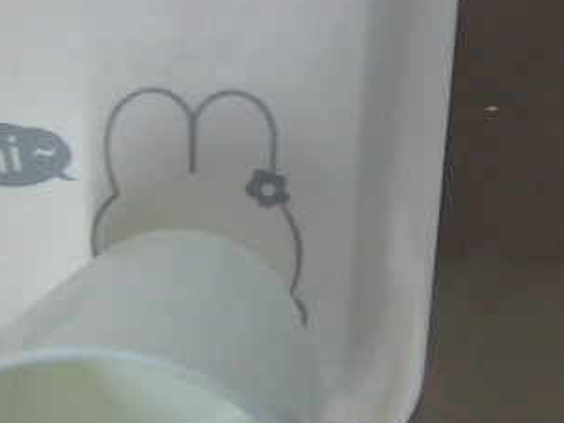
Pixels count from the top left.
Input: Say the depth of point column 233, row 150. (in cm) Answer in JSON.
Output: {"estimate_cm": 21.1}
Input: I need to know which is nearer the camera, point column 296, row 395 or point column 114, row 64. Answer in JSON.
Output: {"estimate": "point column 296, row 395"}
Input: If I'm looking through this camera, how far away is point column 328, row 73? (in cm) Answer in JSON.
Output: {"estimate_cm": 20.4}
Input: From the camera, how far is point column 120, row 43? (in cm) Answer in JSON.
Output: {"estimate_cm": 20.3}
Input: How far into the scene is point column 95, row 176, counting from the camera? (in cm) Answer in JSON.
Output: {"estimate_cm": 21.4}
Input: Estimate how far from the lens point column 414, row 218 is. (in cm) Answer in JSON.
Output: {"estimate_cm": 21.3}
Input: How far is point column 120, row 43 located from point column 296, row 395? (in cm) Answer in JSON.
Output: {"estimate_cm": 9.7}
